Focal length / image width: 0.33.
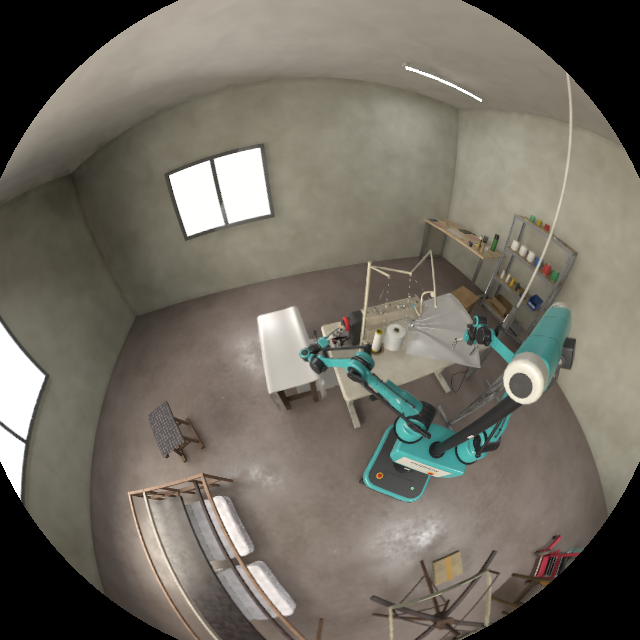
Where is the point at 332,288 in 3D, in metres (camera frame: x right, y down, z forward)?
(0.181, -0.457, 3.031)

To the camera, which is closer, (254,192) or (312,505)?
(312,505)

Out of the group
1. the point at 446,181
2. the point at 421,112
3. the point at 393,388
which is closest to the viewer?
the point at 393,388

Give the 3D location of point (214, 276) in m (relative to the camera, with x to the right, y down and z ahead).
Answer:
(-1.671, -0.689, 3.006)

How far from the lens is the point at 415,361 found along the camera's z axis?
3.921 ft

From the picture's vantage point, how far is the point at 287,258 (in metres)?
3.14

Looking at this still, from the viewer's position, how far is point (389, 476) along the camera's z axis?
111.8 centimetres

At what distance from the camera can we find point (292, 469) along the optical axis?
4.577 feet

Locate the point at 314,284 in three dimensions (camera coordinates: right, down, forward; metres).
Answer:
(-0.083, -0.533, 3.132)

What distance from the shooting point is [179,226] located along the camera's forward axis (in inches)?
90.65

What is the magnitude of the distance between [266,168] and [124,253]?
100.99 inches

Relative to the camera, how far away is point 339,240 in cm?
312.2

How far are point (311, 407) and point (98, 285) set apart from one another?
3704 mm

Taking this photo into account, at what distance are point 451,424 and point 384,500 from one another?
0.87 m

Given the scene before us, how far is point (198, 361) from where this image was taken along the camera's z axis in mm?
2220

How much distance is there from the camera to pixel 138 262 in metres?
2.39

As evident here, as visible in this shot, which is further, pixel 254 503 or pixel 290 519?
pixel 254 503

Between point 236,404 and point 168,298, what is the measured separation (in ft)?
8.09

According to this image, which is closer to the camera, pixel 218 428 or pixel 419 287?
pixel 218 428

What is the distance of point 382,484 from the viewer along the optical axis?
3.554ft

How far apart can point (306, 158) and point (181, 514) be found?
12.602 ft

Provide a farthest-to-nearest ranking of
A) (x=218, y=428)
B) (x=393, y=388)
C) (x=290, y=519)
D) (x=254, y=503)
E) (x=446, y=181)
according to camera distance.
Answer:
(x=446, y=181) → (x=218, y=428) → (x=254, y=503) → (x=290, y=519) → (x=393, y=388)

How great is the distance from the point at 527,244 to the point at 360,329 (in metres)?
2.82
